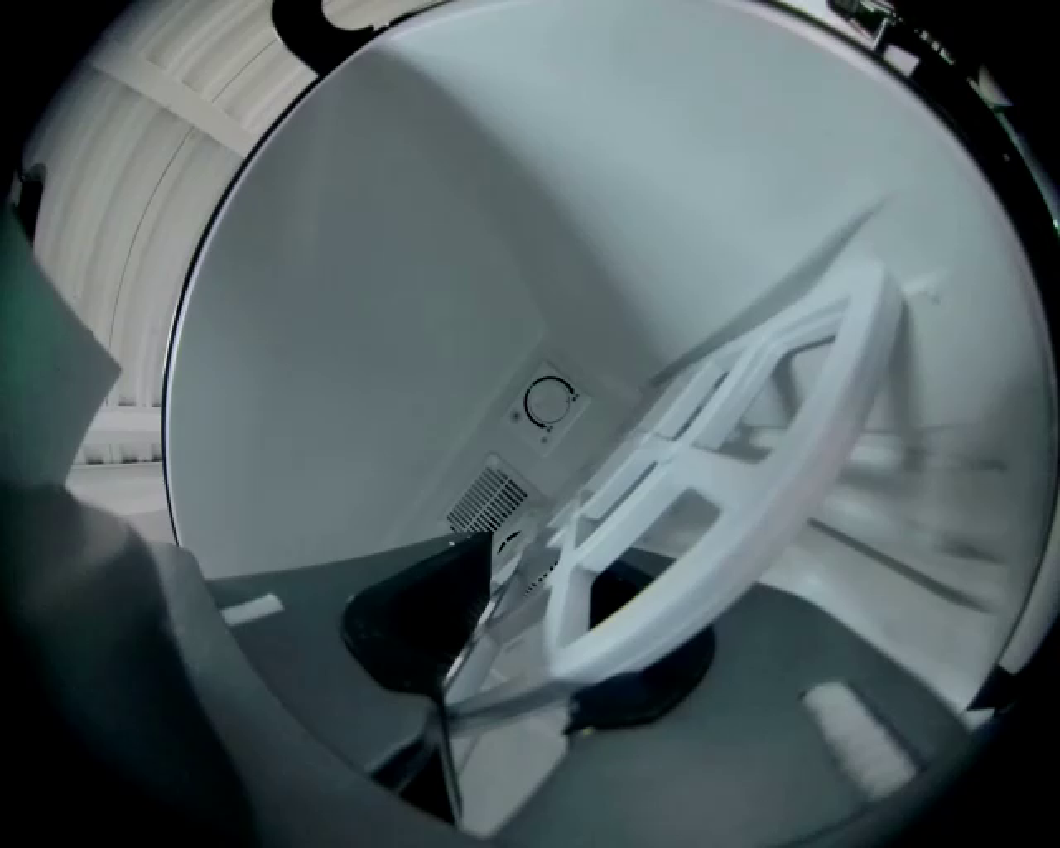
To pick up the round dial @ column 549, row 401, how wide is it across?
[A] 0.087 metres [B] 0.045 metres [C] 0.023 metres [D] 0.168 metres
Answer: B
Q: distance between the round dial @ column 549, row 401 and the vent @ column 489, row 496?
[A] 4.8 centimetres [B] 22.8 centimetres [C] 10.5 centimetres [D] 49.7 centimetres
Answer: C
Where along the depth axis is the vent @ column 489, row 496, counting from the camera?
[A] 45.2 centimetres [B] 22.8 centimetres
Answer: B
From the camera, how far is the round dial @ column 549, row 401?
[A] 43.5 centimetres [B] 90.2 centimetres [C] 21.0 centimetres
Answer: C
